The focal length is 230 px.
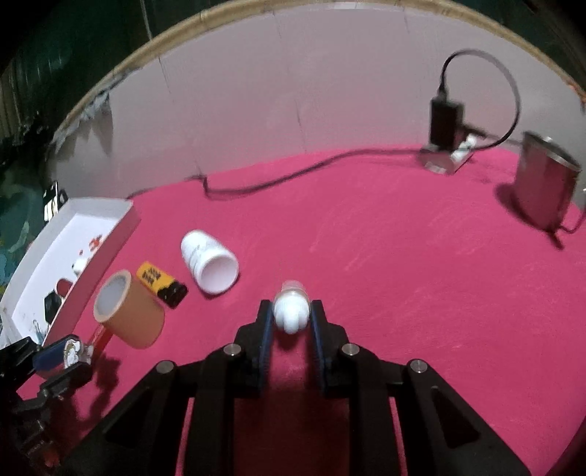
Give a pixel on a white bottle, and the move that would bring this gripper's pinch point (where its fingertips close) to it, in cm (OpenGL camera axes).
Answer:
(208, 262), offset (-6.1, 2.6, -2.6)

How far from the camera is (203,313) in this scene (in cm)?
16.6

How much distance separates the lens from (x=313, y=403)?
0.10 meters

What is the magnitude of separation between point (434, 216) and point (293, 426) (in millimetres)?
209

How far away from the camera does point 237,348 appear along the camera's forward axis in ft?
0.25

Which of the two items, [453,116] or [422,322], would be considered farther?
[453,116]

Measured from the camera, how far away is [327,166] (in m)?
0.30

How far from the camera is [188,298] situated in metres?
0.18

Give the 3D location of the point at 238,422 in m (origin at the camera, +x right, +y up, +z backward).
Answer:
(-0.031, -0.104, -0.101)

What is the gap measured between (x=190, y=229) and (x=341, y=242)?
0.18 metres

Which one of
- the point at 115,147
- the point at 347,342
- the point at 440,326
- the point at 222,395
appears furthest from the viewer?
the point at 115,147

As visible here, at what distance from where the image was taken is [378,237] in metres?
0.18

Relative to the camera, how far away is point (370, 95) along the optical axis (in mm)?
273

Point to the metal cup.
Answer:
(541, 186)

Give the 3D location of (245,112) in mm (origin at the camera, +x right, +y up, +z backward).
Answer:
(-71, 212, -305)

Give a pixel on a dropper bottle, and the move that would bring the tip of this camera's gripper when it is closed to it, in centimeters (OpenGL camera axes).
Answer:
(290, 311), offset (-0.1, 0.5, 2.3)

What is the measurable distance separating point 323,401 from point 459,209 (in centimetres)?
21.6

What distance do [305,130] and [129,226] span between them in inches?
12.53

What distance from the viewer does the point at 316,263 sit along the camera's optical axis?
7.06 inches

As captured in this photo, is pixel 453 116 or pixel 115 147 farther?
pixel 115 147
